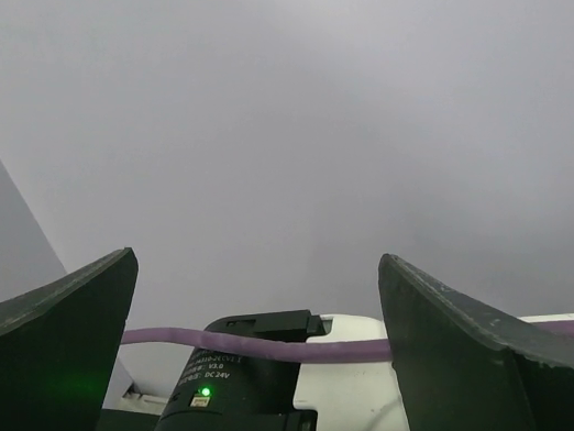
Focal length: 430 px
Input: i need the depth for point x=375, y=159
Reply in plain English.
Output: Maybe 44.2 cm.
Input: i need the depth for point x=479, y=9
Reply in plain English.
Output: Maybe 35.3 cm.
Input: i need the depth for point x=362, y=364
Reply in plain English.
Output: Maybe 14.9 cm.
Input: i need the depth for point x=70, y=164
Reply in plain English.
Output: Maybe 58.0 cm.
